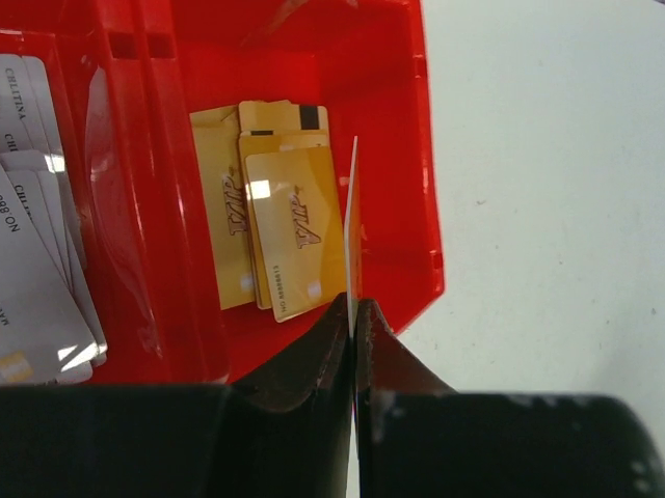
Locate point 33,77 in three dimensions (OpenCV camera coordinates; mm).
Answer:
(-114, -66, 183)

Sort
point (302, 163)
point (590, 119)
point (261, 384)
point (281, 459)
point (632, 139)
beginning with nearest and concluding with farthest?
point (281, 459) < point (261, 384) < point (302, 163) < point (590, 119) < point (632, 139)

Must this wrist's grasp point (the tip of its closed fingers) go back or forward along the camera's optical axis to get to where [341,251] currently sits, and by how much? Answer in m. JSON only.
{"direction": "forward", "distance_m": 0.110}

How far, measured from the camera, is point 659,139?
526 millimetres

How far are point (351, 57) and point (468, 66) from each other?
0.136 m

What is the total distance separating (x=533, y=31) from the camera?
0.365m

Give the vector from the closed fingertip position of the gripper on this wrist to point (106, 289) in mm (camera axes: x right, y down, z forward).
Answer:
(-100, -2, 43)

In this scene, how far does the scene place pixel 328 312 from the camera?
123mm

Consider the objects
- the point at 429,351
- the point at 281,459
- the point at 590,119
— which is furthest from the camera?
the point at 590,119

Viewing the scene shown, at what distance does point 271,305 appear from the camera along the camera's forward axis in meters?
0.233

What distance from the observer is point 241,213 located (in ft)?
0.741

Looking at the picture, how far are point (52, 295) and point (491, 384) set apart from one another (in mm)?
323

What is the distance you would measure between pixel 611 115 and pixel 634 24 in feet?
0.369

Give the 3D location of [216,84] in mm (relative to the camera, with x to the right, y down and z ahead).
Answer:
(-55, -79, 223)

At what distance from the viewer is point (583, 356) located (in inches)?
17.96

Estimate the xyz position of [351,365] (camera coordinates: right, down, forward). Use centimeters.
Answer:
(0.4, 2.5, 9.6)

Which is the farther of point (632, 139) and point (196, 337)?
point (632, 139)

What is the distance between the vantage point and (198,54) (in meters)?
0.217

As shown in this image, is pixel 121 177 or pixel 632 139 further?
pixel 632 139

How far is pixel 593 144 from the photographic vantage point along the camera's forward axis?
43.6cm

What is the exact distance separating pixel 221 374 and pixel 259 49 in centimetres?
16.2

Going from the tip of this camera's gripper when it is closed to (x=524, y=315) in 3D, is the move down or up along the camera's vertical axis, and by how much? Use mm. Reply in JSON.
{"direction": "down", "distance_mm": 41}

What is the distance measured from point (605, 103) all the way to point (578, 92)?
0.185ft

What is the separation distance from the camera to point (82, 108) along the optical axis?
18.0 cm

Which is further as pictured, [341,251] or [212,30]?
[341,251]

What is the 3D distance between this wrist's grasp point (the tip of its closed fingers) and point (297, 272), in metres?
0.095

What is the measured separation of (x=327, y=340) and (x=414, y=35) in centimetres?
15.2
